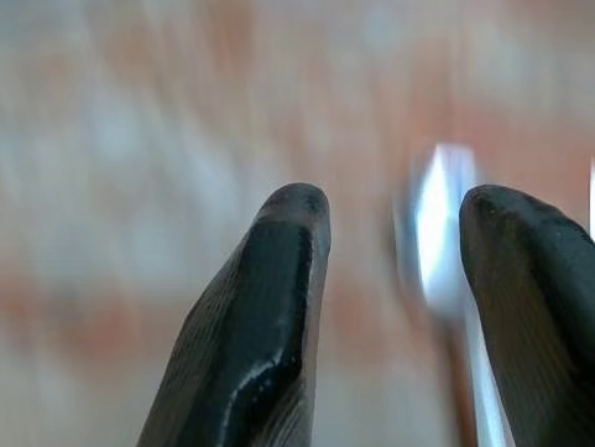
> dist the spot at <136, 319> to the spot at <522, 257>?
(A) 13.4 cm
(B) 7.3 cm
A
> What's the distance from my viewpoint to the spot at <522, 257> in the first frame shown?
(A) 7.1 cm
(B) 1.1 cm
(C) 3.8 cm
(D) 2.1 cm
A
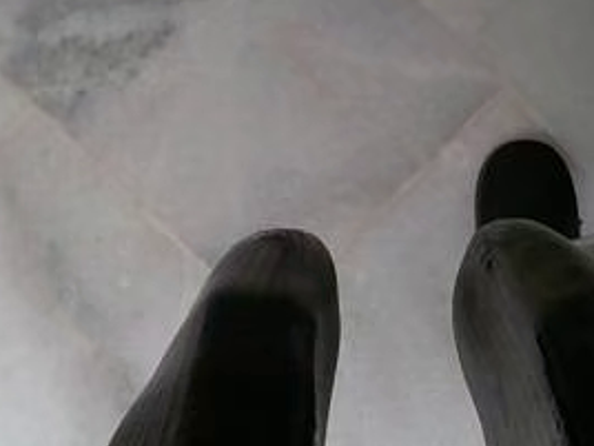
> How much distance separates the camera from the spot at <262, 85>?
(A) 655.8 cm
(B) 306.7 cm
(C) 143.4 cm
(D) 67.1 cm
D
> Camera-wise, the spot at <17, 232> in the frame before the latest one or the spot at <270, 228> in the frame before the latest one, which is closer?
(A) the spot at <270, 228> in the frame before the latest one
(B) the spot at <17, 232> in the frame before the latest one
A
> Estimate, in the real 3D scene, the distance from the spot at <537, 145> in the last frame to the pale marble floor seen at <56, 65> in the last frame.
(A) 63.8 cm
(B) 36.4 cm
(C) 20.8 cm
B
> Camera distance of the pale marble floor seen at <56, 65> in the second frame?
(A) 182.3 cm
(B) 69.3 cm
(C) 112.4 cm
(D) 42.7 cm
B
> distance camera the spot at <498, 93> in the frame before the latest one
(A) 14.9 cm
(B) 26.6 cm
B
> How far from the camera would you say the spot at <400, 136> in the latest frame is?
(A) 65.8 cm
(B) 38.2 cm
A
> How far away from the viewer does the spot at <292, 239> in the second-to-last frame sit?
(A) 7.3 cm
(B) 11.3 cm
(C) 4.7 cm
A
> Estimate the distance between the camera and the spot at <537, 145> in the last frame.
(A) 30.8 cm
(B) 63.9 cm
B
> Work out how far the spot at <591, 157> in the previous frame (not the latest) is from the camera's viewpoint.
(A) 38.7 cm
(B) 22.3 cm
B
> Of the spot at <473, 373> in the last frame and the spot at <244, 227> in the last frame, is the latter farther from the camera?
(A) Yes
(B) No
A
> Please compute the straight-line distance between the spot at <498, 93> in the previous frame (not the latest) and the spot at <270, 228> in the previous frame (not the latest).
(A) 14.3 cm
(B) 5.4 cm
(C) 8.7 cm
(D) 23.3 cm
D
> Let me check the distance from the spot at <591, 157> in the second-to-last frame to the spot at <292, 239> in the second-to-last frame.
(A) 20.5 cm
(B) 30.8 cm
A
